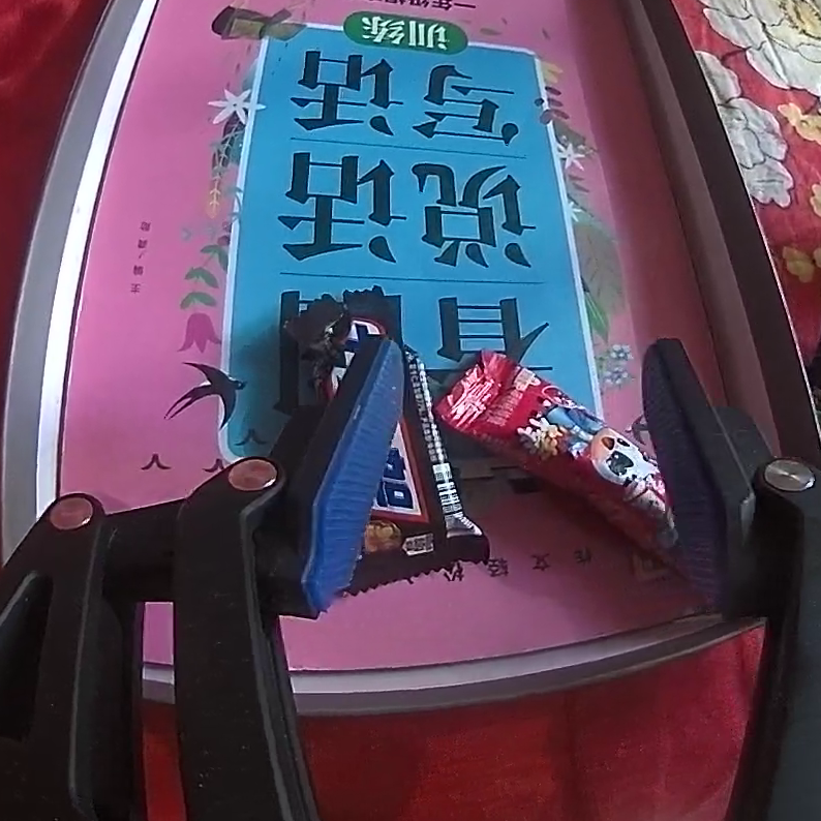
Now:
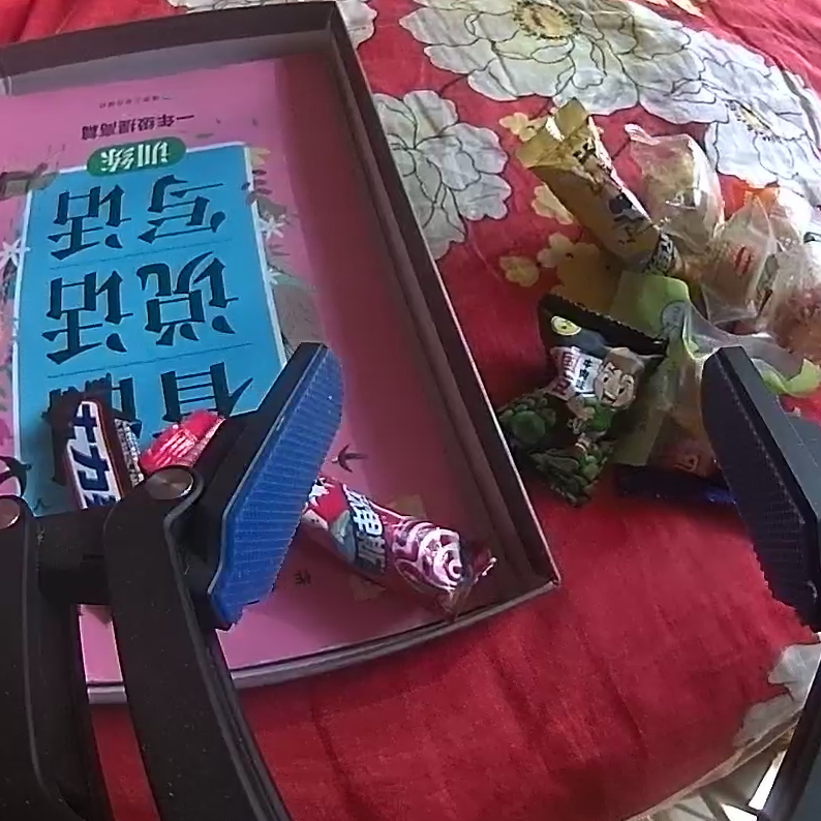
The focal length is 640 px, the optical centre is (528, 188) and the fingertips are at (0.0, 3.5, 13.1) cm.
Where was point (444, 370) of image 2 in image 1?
[744, 350]
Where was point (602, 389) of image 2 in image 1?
out of view
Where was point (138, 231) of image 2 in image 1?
[412, 120]
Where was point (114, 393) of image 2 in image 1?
[383, 310]
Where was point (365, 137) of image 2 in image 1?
[669, 84]
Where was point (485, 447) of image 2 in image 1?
[792, 439]
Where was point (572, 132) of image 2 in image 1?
out of view
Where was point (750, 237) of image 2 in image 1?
out of view
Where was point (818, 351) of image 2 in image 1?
out of view
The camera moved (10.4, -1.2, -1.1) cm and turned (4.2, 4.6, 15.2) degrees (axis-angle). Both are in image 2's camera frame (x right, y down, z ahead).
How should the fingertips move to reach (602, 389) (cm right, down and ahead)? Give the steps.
In image 1: out of view, so can't triangulate
Estimated depth ≈ 21.5 cm
Right of the camera ≈ 2.6 cm
Down from the camera ≈ 7.0 cm
Offset = (right, down, depth) - fingertips = (2.6, 7.0, 21.5) - (0.0, 3.5, 13.1) = (2.6, 3.5, 8.4) cm
Is that point where the fingertips would close? no
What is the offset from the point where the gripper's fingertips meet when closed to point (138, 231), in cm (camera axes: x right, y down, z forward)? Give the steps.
In image 1: (412, 120)
Lens distortion: too large to triangulate
Estimated depth ≈ 23.7 cm
Right of the camera ≈ -16.7 cm
Down from the camera ≈ 1.8 cm
Offset = (right, down, depth) - fingertips = (-16.7, 1.8, 23.7) - (0.0, 3.5, 13.1) = (-16.7, -1.7, 10.6) cm
Is that point where the fingertips would close? no
